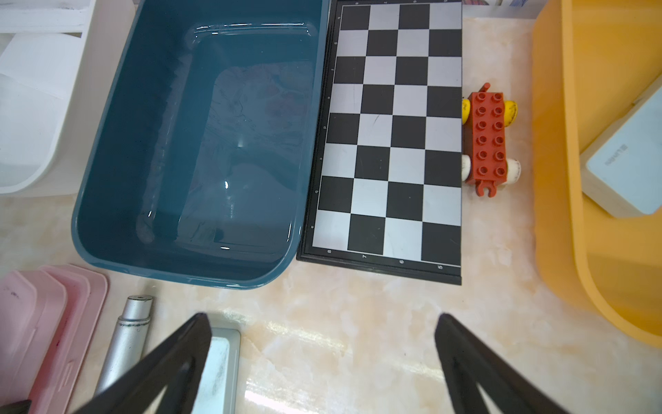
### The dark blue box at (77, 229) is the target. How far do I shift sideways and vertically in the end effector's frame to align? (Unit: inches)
To center the dark blue box at (77, 229) on the tool axis, the gripper moves 9.8 inches to the left and 1.7 inches down.

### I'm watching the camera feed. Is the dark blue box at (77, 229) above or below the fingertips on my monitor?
The dark blue box at (77, 229) appears above the fingertips in the image.

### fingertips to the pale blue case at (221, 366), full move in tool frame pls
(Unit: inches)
It's 4.1 inches to the left, 6.2 inches down and 3.0 inches forward.

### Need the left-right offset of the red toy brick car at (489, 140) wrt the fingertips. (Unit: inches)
About 6.8 inches to the right.

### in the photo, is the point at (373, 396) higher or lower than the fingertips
The point at (373, 396) is lower in the photo.

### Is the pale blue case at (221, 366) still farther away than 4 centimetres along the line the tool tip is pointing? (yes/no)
yes

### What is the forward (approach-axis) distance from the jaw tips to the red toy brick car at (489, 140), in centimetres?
Around 18.3 centimetres to go.

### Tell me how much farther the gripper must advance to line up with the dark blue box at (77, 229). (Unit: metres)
Looks like 0.130 metres.

